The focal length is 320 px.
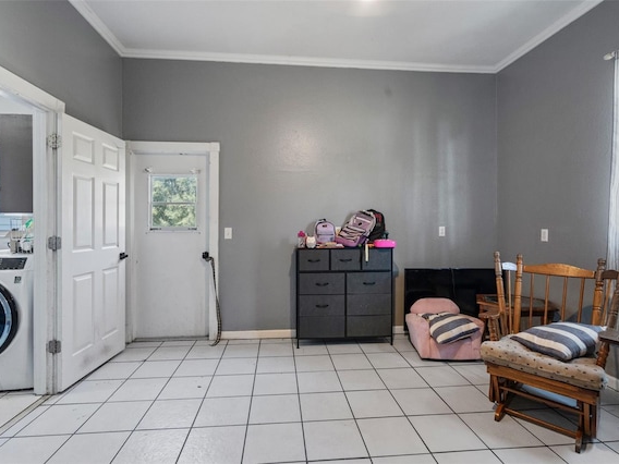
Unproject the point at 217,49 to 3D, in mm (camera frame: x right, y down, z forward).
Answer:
(-923, -1830, 3176)

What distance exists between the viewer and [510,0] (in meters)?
2.47

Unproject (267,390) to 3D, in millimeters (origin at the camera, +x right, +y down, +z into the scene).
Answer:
(-306, 1155, 2309)

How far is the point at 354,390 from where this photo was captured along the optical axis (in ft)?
7.59

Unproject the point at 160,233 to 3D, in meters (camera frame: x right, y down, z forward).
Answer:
(-1.56, 0.02, 3.33)

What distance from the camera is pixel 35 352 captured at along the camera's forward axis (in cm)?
222

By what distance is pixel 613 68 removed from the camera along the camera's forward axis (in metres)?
2.33

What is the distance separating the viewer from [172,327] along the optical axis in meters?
3.34

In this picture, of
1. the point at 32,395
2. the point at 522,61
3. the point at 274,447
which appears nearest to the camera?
the point at 274,447

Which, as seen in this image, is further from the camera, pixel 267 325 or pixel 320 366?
pixel 267 325

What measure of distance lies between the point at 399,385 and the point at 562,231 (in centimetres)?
193

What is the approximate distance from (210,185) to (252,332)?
1.60 meters

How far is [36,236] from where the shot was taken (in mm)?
2193

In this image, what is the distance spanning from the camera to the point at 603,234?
2.40 meters

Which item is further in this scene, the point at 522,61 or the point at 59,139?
the point at 522,61

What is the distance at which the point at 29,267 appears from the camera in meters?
2.25

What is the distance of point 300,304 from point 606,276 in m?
2.27

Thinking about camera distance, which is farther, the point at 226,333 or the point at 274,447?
the point at 226,333

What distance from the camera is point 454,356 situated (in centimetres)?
280

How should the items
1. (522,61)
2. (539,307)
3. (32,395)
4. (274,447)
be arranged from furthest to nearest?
(522,61)
(539,307)
(32,395)
(274,447)

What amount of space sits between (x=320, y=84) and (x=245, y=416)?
3116 millimetres

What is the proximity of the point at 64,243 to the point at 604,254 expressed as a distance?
3960mm

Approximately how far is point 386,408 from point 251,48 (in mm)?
3347
